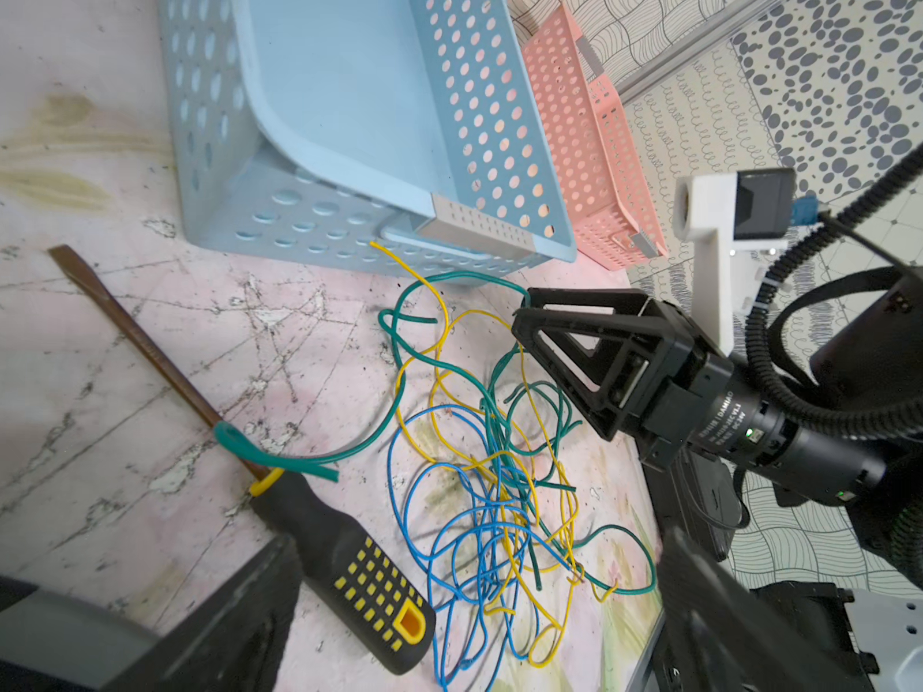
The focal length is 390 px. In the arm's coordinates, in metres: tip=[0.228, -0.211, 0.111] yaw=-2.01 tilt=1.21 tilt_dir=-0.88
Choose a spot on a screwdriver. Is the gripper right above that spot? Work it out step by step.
Screwdriver: pixel (345, 564)
Going straight down, the gripper lands at: (317, 566)
Offset right in the picture ≈ 0.010 m
Offset up in the picture ≈ 0.000 m
Picture right, in the arm's axes = (cos(yaw), sin(yaw)) = (cos(-2.01), sin(-2.01)) = (-0.425, -0.905)
Picture up, in the arm's axes = (-sin(yaw), cos(yaw)) = (0.905, -0.425)
Move = offset right · picture right + offset up · picture up = 0.010 · (-0.425, -0.905) + 0.000 · (0.905, -0.425) = (-0.004, -0.009) m
New position = tip + move = (0.228, -0.211) + (-0.004, -0.009) = (0.224, -0.220) m
Distance to move = √((-0.004)² + (-0.009)²) = 0.010 m
Lined up (within 0.02 m)? 0.010 < 0.02, so yes
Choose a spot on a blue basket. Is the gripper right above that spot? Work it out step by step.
Blue basket: pixel (292, 222)
Going straight down, the gripper lands at: (317, 566)
Offset right in the picture ≈ -0.046 m
Offset up in the picture ≈ 0.112 m
Picture right, in the arm's axes = (cos(yaw), sin(yaw)) = (cos(-2.01), sin(-2.01)) = (-0.425, -0.905)
Picture up, in the arm's axes = (-sin(yaw), cos(yaw)) = (0.905, -0.425)
Move = offset right · picture right + offset up · picture up = -0.046 · (-0.425, -0.905) + 0.112 · (0.905, -0.425) = (0.121, -0.006) m
New position = tip + move = (0.228, -0.211) + (0.121, -0.006) = (0.349, -0.217) m
Distance to move = √(0.121² + (-0.006)²) = 0.121 m
Lined up (within 0.02 m)? 0.121 ≥ 0.02, so no
